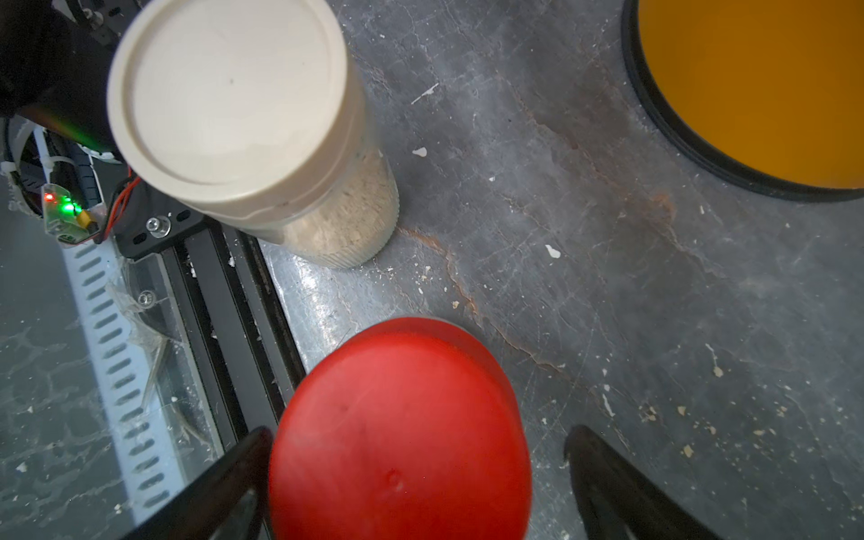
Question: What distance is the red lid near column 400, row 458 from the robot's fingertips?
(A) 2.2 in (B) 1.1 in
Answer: B

